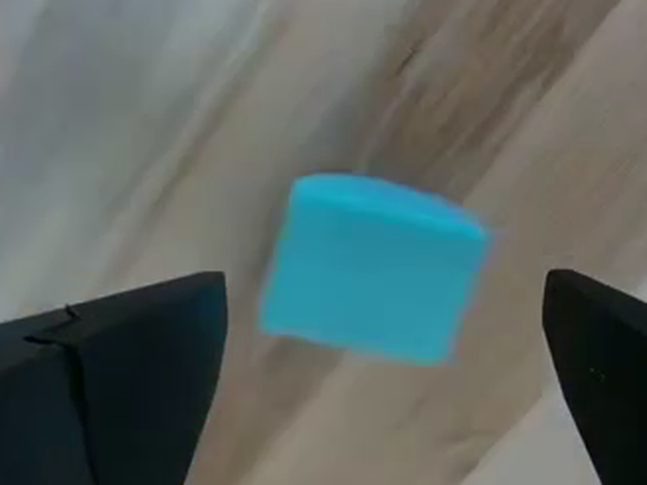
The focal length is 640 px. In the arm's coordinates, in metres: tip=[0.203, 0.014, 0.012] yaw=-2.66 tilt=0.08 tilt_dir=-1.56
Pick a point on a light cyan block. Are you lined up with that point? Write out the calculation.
Light cyan block: at (374, 268)
Spot straight below the gripper: (381, 284)
Offset right in the picture ≈ -0.002 m
Offset up in the picture ≈ 0.003 m
Picture right, in the arm's axes = (cos(yaw), sin(yaw)) = (cos(-2.66), sin(-2.66)) = (-0.886, -0.463)
Picture up, in the arm's axes = (-sin(yaw), cos(yaw)) = (0.463, -0.886)
Move = offset right * picture right + offset up * picture up = -0.002 * (-0.886, -0.463) + 0.003 * (0.463, -0.886) = (0.003, -0.002) m
Goal = tip + move = (0.203, 0.014) + (0.003, -0.002) = (0.206, 0.012) m
Distance to move = sqrt(0.003^2 + (-0.002)^2) = 0.004 m
Lined up (within 0.02 m)? 0.004 < 0.02, so yes
